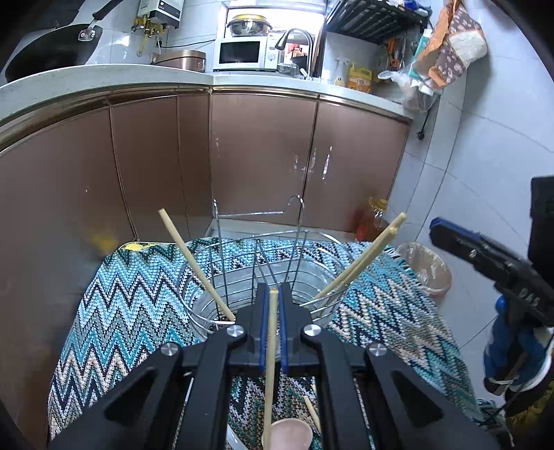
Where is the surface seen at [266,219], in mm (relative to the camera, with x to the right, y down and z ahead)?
(-37, -73, 1113)

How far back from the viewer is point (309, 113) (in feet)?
2.55

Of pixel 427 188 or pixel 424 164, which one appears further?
pixel 427 188

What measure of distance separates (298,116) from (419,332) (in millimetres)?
849

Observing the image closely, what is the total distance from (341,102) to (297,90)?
0.615 feet

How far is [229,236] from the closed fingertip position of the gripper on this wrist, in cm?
103.1

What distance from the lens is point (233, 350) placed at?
0.237 ft

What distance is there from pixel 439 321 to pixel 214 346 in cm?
37.0

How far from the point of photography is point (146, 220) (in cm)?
46.7

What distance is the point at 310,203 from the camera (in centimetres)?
103.7

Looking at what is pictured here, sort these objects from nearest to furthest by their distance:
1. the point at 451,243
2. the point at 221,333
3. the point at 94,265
the point at 221,333 < the point at 451,243 < the point at 94,265

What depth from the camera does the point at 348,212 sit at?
3.440 feet

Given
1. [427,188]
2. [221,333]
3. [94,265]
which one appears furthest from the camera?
[427,188]

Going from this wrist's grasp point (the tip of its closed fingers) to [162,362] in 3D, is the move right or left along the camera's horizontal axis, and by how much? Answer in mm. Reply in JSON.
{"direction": "left", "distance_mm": 39}

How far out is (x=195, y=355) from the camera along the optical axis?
0.226ft

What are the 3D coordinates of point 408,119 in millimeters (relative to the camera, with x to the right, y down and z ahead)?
(617, -522, 731)

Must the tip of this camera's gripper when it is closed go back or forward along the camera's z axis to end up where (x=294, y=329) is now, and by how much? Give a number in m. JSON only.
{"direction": "back", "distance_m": 0.048}

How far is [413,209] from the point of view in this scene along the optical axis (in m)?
0.82

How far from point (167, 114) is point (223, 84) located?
392mm

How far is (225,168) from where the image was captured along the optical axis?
0.94 m

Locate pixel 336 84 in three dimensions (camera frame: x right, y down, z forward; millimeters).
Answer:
(397, -952, 1072)

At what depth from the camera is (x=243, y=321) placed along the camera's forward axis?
88 millimetres

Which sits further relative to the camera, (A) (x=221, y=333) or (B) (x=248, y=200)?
(B) (x=248, y=200)

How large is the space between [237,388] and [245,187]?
0.91 metres

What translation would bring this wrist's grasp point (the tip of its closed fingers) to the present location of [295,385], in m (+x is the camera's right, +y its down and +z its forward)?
(0.025, 0.138, 0.066)

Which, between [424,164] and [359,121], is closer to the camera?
[424,164]

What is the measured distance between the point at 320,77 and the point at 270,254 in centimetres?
131.4
